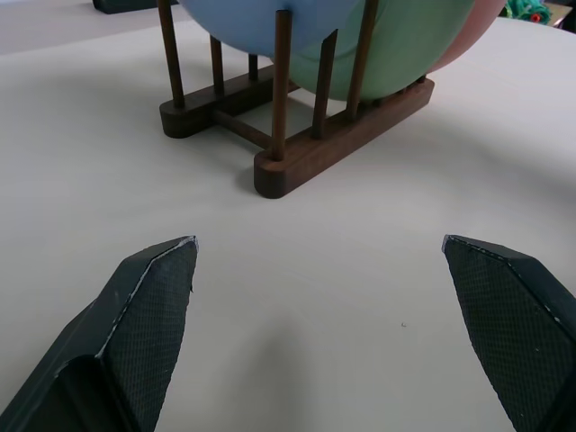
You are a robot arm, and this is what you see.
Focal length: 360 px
(1) Where in the image do you see a rack, and how far from the camera (in millimeters)? It may not be in the frame, in which case answer "n/a".
Solution: x=297, y=162, 209 mm
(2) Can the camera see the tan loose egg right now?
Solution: No.
